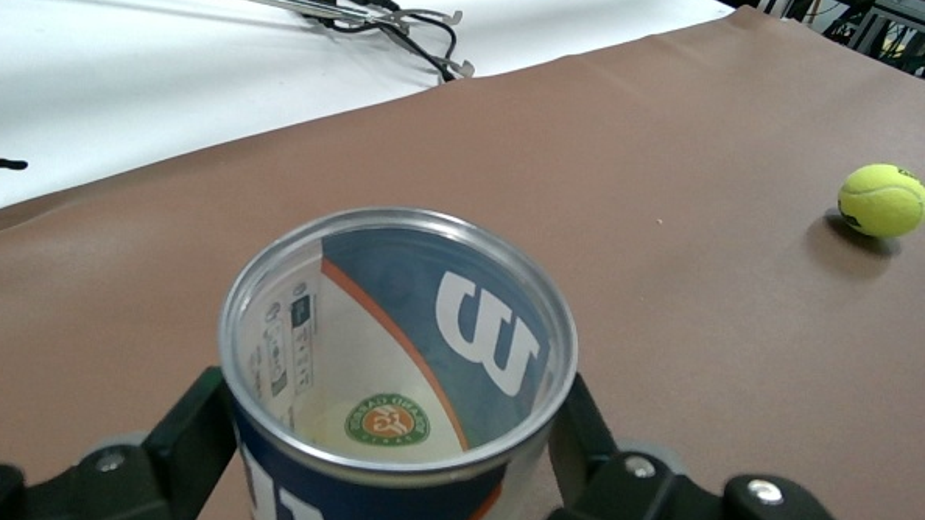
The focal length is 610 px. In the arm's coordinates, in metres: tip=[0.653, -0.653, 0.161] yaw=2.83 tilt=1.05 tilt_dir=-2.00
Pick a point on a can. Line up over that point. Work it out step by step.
Can: at (489, 337)
Spot straight below the gripper: (380, 470)
Offset right in the picture ≈ 0.026 m
Offset up in the picture ≈ 0.020 m
Picture right, in the arm's axes = (cos(yaw), sin(yaw)) = (cos(2.83), sin(2.83)) = (-0.952, 0.307)
Picture up, in the arm's axes = (-sin(yaw), cos(yaw)) = (-0.307, -0.952)
Move = offset right * picture right + offset up * picture up = 0.026 * (-0.952, 0.307) + 0.020 * (-0.307, -0.952) = (-0.031, -0.011) m
Target = tip + move = (0.653, -0.653) + (-0.031, -0.011) = (0.622, -0.664) m
Distance to move = sqrt((-0.031)^2 + (-0.011)^2) = 0.033 m
Lined up before the move (within 0.02 m)? 0.033 >= 0.02, so no
